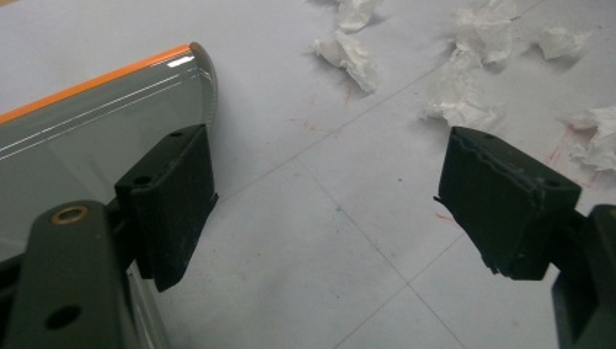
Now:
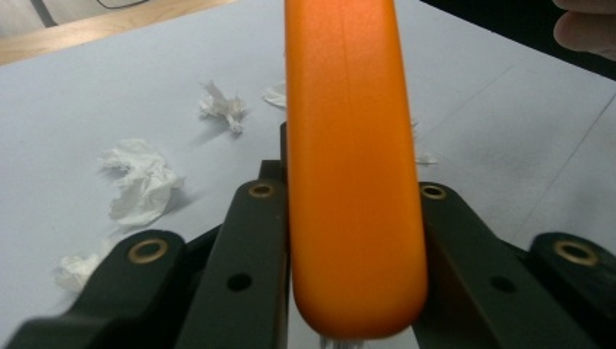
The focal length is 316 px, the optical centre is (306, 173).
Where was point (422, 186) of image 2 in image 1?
on the gripper
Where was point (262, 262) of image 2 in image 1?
on the gripper
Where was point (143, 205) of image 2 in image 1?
[354, 16]
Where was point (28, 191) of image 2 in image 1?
[262, 13]
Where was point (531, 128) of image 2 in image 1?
out of view
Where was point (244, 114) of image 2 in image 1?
out of view
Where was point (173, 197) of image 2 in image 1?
[370, 16]
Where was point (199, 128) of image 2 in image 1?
out of view
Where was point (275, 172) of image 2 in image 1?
on the gripper
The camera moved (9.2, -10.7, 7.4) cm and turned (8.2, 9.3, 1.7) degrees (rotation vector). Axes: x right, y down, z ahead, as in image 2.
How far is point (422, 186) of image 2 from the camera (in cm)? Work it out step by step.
Same point in image 1: it moves with the camera, so can't triangulate
Depth by eye ≈ 8.8 cm
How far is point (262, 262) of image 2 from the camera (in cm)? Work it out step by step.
Same point in image 1: it moves with the camera, so can't triangulate
Depth by eye ≈ 6.0 cm
